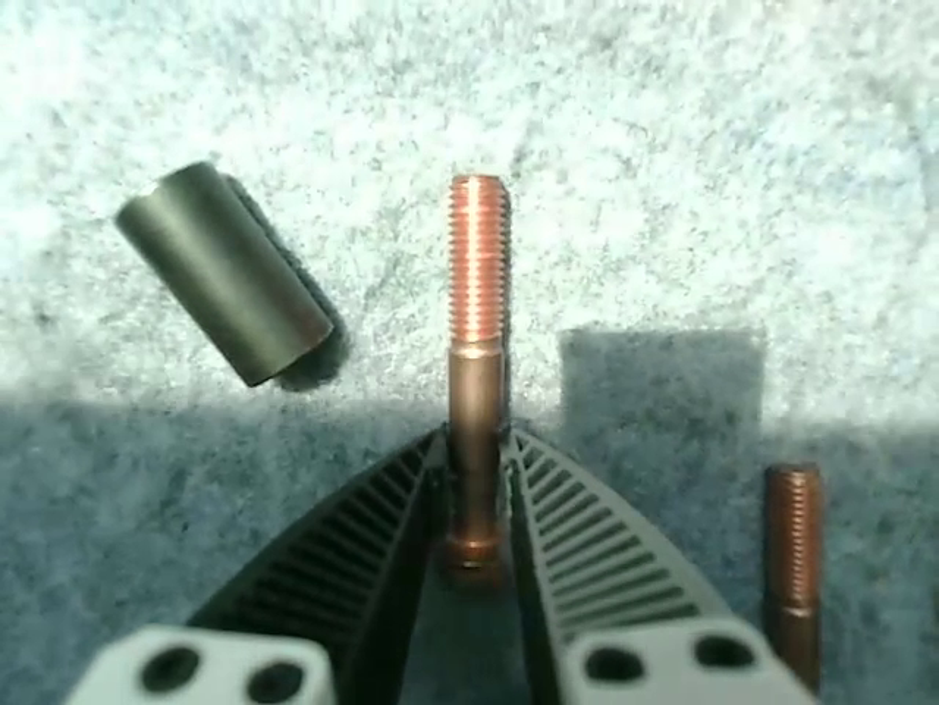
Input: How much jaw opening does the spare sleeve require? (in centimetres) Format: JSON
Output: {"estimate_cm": 1.8}
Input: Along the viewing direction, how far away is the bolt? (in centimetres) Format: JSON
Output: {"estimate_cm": 11.8}
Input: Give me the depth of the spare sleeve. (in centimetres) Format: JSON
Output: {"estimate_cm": 10.6}
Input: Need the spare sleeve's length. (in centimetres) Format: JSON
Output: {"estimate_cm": 3.4}
